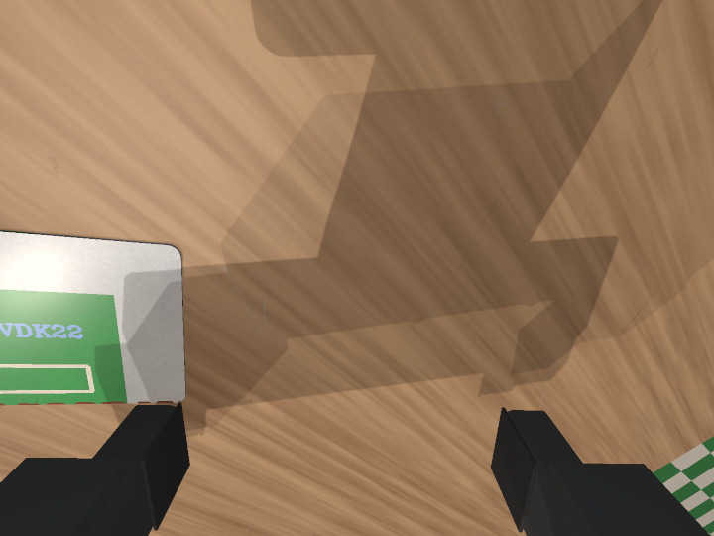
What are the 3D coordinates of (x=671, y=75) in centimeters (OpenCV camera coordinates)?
(8.3, -5.0, 9.7)

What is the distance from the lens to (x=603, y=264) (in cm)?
12.3

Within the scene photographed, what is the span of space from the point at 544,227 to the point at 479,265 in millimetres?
22

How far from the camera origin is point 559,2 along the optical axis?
0.08m

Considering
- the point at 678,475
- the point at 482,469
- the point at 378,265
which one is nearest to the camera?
the point at 378,265

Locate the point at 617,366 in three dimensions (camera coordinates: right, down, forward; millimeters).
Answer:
(105, 40, 150)

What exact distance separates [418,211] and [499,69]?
3.9 centimetres

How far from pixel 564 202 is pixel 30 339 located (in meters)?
0.15

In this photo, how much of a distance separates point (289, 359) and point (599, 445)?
0.16 metres

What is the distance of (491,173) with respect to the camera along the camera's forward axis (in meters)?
0.10

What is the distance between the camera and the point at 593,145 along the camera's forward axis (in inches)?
4.03

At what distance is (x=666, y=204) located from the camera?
11.7cm

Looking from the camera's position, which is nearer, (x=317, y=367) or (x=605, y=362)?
(x=317, y=367)

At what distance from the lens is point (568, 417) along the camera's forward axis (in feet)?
0.53

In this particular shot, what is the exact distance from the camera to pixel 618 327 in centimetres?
13.9

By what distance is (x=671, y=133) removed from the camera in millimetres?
105

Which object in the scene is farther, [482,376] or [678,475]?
[678,475]
